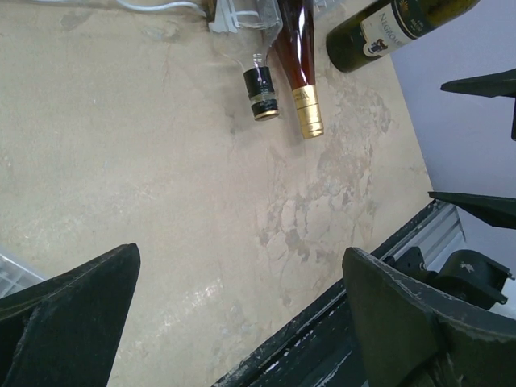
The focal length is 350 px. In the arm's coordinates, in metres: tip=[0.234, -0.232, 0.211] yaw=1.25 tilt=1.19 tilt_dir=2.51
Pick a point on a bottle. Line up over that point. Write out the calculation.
Bottle: at (394, 22)
Spot straight below the gripper: (109, 267)
Error right in the image: about 0.295 m
Error up in the image: about 0.324 m
Image right, in the arm's axes = (cos(yaw), sin(yaw)) = (cos(1.25), sin(1.25)) = (0.315, 0.949)
Image up, in the arm's axes = (-sin(yaw), cos(yaw)) = (-0.949, 0.315)
Move = error right * image right + error up * image up = 0.295 * (0.315, 0.949) + 0.324 * (-0.949, 0.315) = (-0.215, 0.382) m
Goal = tip + move = (0.234, -0.232) + (-0.215, 0.382) = (0.019, 0.150) m
Distance to move = sqrt((-0.215)^2 + 0.382^2) = 0.438 m
Lined up to begin with (within 0.02 m)? 0.438 >= 0.02, so no
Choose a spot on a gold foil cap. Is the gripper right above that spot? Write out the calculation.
Gold foil cap: at (306, 93)
Spot straight below the gripper: (109, 267)
Error right in the image: about 0.199 m
Error up in the image: about 0.217 m
Image right, in the arm's axes = (cos(yaw), sin(yaw)) = (cos(1.25), sin(1.25)) = (0.315, 0.949)
Image up, in the arm's axes = (-sin(yaw), cos(yaw)) = (-0.949, 0.315)
Move = error right * image right + error up * image up = 0.199 * (0.315, 0.949) + 0.217 * (-0.949, 0.315) = (-0.143, 0.257) m
Goal = tip + move = (0.234, -0.232) + (-0.143, 0.257) = (0.091, 0.025) m
Distance to move = sqrt((-0.143)^2 + 0.257^2) = 0.294 m
Lined up (within 0.02 m)? 0.294 >= 0.02, so no
